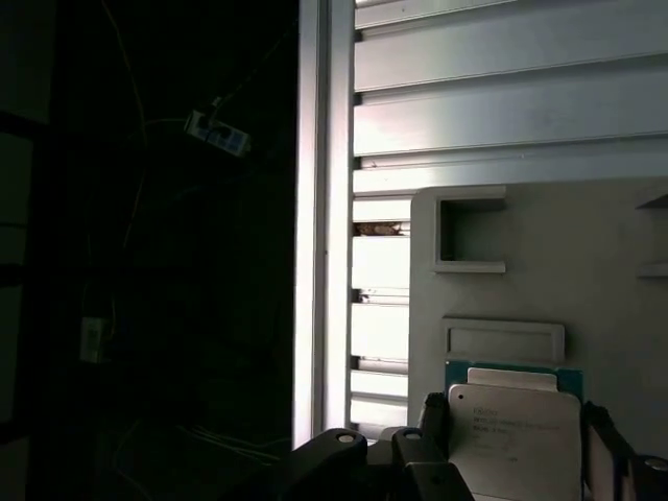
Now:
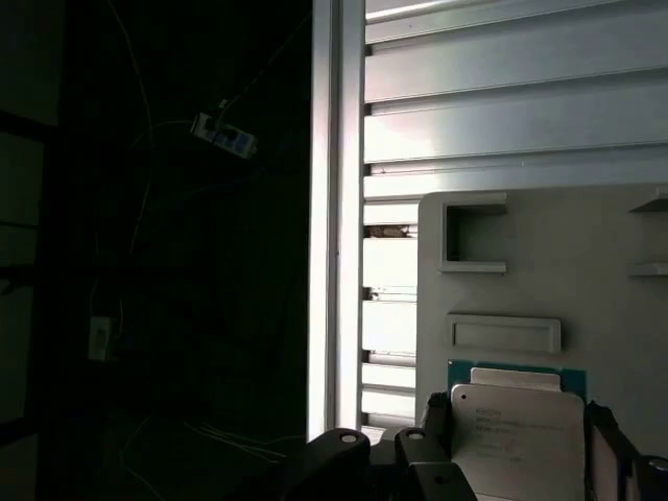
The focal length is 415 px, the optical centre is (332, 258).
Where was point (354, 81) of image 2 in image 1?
[343, 69]
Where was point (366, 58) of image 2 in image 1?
[356, 45]
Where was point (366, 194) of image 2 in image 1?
[356, 189]
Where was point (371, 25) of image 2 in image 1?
[361, 9]
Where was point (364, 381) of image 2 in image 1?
[353, 389]
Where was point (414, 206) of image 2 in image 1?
[407, 201]
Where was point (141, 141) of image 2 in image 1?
[133, 139]
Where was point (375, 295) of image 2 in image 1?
[365, 298]
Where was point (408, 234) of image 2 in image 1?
[400, 232]
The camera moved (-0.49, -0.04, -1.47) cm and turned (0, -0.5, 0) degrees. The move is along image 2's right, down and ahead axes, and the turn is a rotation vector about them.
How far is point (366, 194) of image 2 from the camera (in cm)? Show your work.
In image 1: (356, 189)
Lens distortion: small
With the camera's turn undone = (356, 189) rotated by (0, 0.5, 0) degrees = (360, 189)
Parallax in x = 360 - 366 = -6 px, too small to triangulate
Depth ≈ 23.1 cm
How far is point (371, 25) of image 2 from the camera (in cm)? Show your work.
In image 1: (361, 9)
Lens distortion: small
With the camera's turn undone = (361, 9) rotated by (0, 0.5, 0) degrees = (365, 9)
Parallax in y = 9 - 25 = -16 px
Pixels from centre = 9 - 258 = -249 px
Depth = (focal length × move down - pixels from centre × move ahead) / parallax = (415 × (-0.04) - (-249) × (-1.47)) / (-16) = (-16.6 - 366.03) / (-16) = -382.63 / (-16) = 23.9 cm
